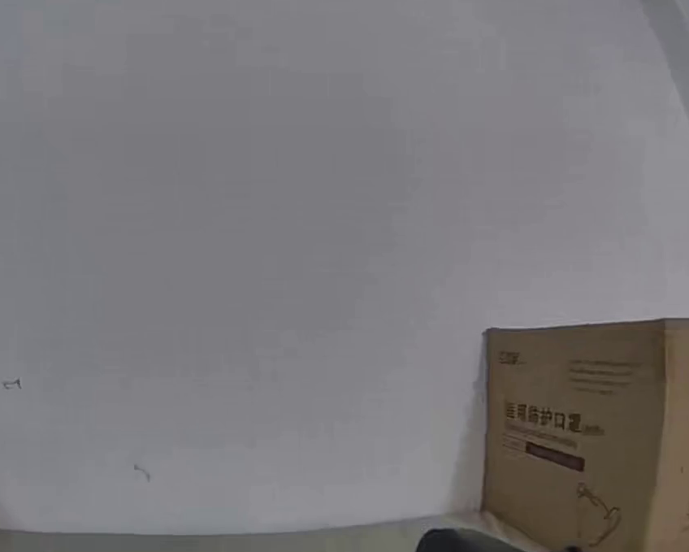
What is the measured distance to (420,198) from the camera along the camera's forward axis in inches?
50.41

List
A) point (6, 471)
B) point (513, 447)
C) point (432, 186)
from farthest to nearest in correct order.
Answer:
point (432, 186), point (513, 447), point (6, 471)

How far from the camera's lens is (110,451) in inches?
36.89

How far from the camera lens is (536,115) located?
4.822 feet

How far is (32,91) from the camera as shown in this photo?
1005mm

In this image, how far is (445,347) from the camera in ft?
4.07

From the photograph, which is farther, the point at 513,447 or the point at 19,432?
the point at 513,447

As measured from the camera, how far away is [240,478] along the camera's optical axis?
1.02m

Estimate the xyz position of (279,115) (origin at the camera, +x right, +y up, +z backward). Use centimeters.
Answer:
(-15.6, 43.1, -119.6)

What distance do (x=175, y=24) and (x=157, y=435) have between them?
1134mm

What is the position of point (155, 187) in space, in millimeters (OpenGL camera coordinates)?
(-456, 230, -1069)

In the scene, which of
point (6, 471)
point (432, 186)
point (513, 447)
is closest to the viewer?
point (6, 471)

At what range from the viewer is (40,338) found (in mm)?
924

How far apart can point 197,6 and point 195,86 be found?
293mm

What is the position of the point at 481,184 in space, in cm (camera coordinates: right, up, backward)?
(41.4, 27.1, -135.2)

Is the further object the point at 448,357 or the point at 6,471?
the point at 448,357

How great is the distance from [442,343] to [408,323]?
0.375 feet

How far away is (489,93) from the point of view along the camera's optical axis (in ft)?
4.66

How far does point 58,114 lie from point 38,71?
16.9cm

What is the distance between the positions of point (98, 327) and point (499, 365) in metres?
1.04

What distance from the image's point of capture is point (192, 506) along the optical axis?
0.98m

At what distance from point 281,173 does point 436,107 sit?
535 mm
